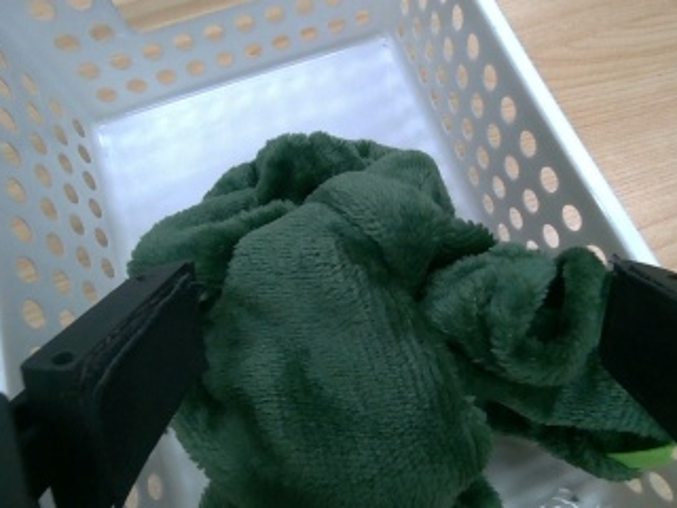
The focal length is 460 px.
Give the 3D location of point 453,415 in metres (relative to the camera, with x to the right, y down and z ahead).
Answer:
(0.024, 0.034, 0.094)

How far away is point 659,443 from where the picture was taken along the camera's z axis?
0.382 ft

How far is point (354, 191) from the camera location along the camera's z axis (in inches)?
4.34

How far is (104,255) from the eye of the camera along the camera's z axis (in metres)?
0.187

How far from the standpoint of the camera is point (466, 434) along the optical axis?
0.095m

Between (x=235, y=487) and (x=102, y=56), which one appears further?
(x=102, y=56)

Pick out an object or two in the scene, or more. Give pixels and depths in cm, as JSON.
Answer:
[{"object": "white perforated plastic basket", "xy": [538, 138], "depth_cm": 14.0}, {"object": "bunched dark green fleece cloth", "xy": [360, 318], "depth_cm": 9.9}]

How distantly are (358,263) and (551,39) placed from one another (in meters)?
0.203

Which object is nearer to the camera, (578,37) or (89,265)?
(89,265)

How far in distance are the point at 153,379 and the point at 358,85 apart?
0.187 meters

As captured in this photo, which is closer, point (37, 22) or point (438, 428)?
point (438, 428)

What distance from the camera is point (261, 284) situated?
0.106 meters

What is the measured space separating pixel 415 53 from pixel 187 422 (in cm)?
18.5

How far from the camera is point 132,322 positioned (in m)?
0.071

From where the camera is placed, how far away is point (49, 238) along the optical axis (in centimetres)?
15.5

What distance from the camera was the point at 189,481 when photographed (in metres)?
0.171

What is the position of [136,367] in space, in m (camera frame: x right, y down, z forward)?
(-0.030, 0.017, 0.070)

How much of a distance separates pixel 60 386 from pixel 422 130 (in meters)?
0.190
